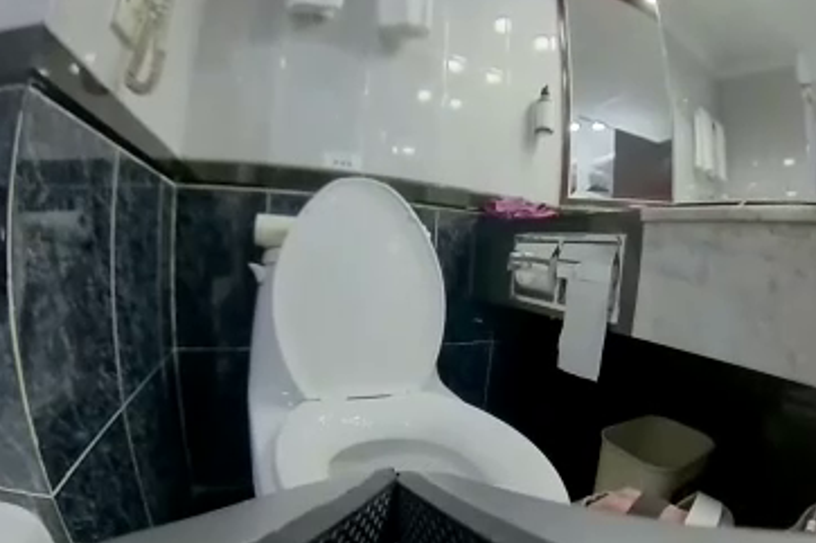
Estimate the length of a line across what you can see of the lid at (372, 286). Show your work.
True span: about 34.2 cm
Opposite edges: (276, 294), (440, 281)
Span in pixels = sqrt((440 - 276)^2 + (294 - 281)^2) = 165 px
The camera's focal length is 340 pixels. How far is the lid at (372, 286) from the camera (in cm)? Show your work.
Distance from the camera = focal length * true span / span in pixels = 340 * 34.2 / 165 = 70.5 cm
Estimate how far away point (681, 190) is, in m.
0.940
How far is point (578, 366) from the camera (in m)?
0.633
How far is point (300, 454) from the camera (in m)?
0.449
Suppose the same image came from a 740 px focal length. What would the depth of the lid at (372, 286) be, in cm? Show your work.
Distance from the camera = focal length * true span / span in pixels = 740 * 34.2 / 165 = 153.4 cm
